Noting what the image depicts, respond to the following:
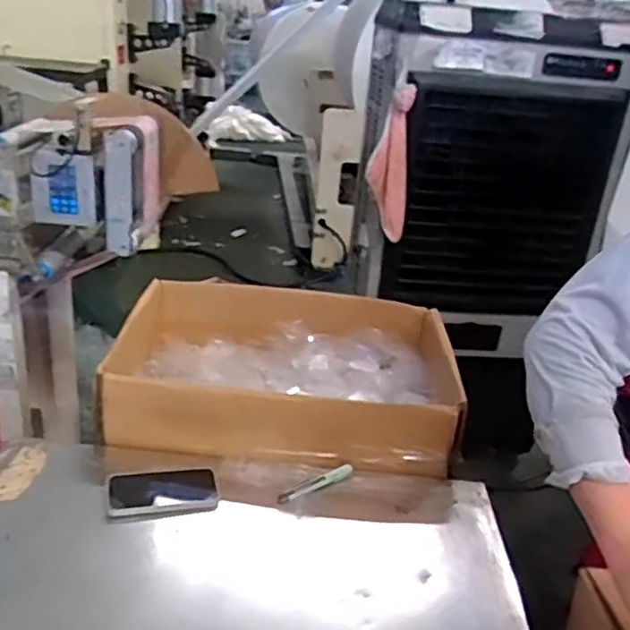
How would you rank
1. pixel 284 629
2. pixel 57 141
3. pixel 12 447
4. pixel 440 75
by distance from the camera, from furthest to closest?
pixel 440 75
pixel 57 141
pixel 12 447
pixel 284 629

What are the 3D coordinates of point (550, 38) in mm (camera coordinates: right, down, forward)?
(651, -762, 1853)

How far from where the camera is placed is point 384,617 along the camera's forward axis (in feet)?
2.50

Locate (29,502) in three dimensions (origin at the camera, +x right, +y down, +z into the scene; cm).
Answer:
(-37.6, 24.6, 88.2)

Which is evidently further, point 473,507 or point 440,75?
point 440,75

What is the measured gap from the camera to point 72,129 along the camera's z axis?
4.184 ft

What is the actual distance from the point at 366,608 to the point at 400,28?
1.48m

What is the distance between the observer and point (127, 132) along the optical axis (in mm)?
1279

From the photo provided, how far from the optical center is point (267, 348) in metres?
1.34

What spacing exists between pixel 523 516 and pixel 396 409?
1.05 meters

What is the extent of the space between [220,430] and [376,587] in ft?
1.09

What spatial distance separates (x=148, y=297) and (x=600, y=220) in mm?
1469

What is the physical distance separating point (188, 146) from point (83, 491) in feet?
3.09

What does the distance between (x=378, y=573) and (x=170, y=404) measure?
39.2 centimetres

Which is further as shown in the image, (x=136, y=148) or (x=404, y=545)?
(x=136, y=148)

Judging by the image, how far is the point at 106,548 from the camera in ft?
2.71

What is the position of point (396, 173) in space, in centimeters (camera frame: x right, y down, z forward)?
(23.0, -39.8, 188.6)

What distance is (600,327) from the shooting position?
719mm

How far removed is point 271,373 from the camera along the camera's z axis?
4.231 feet

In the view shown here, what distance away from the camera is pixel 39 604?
725 mm

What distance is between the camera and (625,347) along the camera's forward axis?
0.72 meters

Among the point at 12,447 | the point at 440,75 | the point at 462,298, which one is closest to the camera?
the point at 12,447

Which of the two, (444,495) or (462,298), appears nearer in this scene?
(444,495)
